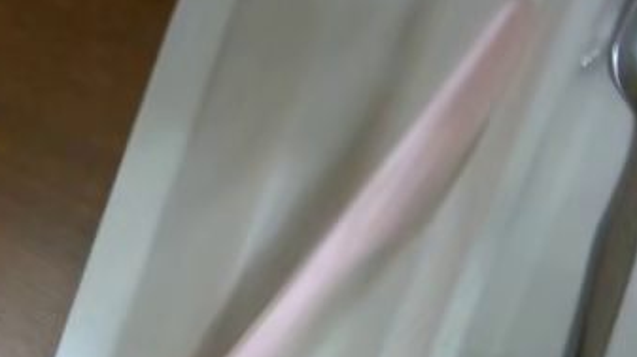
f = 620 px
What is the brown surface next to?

The brown surface is next to the pale, whitish tray-like object.

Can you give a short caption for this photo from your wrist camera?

A blurry close-up of a pale pink, blade-like object over a whitish tray-like surface, with a grey metallic object at the right edge.

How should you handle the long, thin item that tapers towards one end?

Grip it gently around its wider middle, keeping clear of the tapered end in case it is sharp.

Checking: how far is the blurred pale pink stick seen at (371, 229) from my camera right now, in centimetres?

19.5 cm

